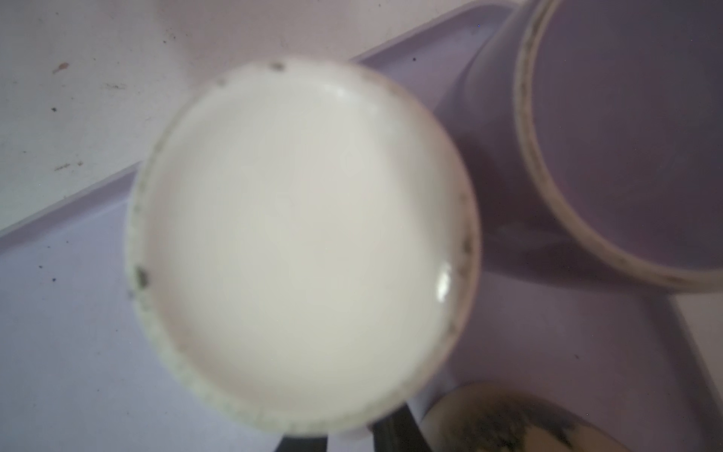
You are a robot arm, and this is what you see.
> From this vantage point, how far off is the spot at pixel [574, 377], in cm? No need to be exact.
Approximately 13 cm.
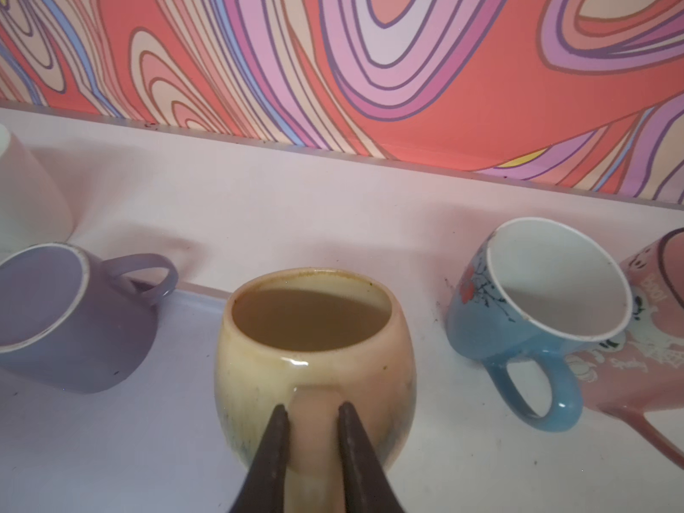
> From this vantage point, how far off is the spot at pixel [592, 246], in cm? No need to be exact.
Approximately 21 cm.
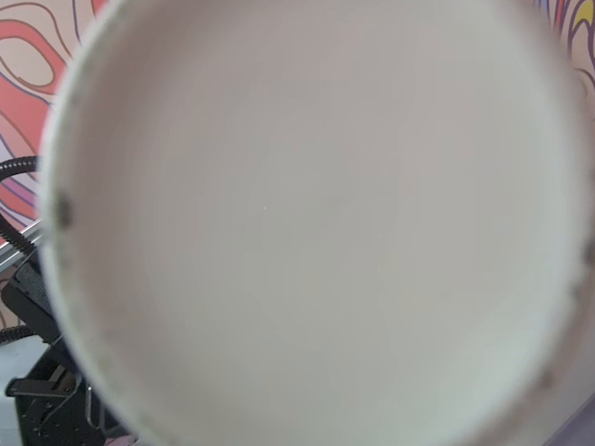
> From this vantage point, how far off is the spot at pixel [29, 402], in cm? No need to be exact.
Approximately 30 cm.
